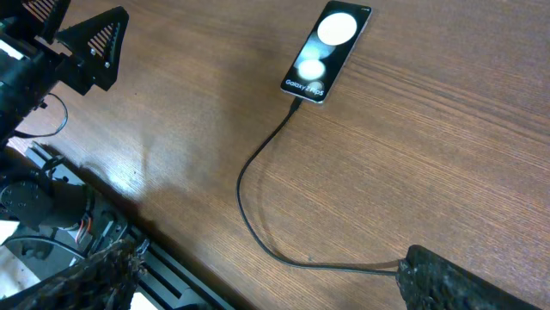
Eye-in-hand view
Operator: Is the phone near (320,61) less than 15 cm away from the gripper tips or not? Return a boolean.
Robot: False
